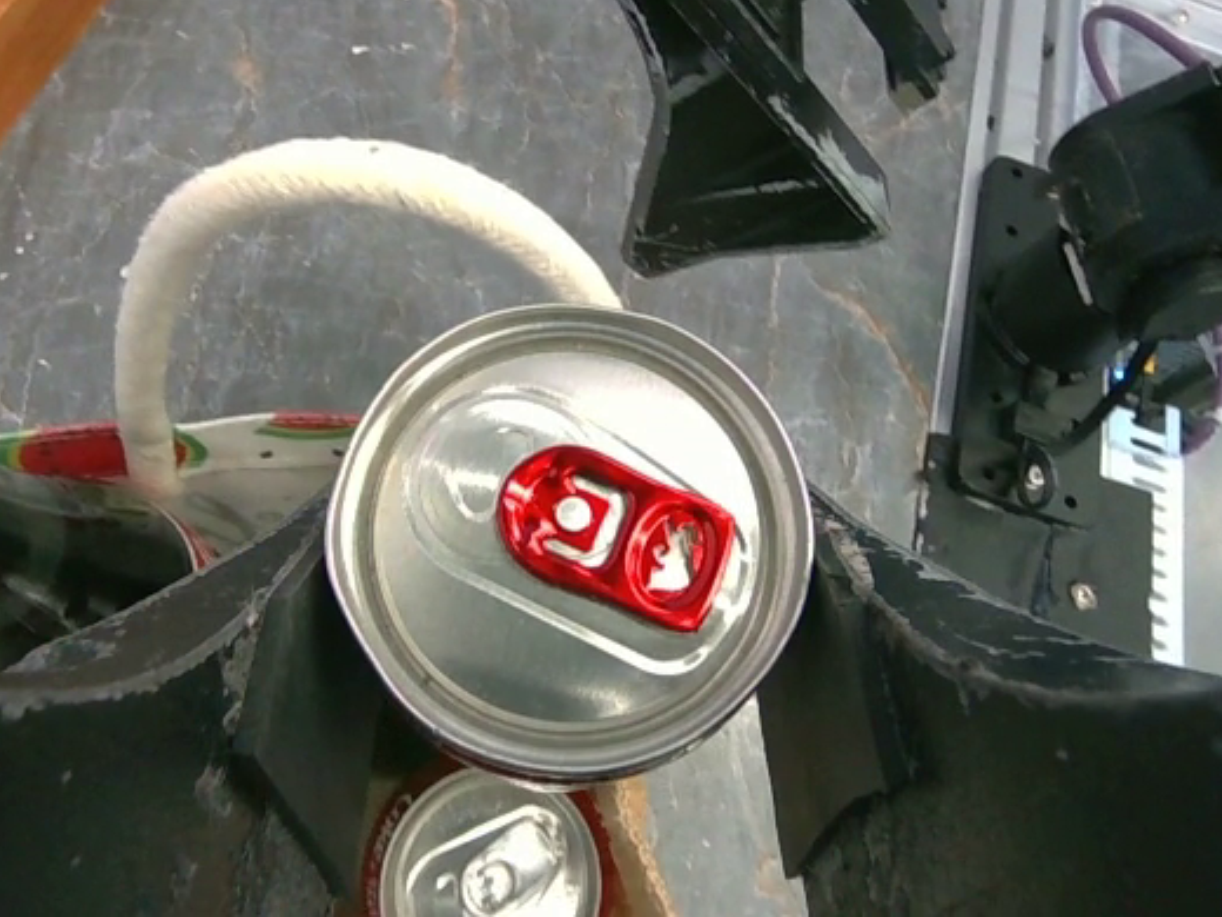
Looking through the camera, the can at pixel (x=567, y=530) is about 9.6cm away.
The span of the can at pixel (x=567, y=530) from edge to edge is 5.1cm.
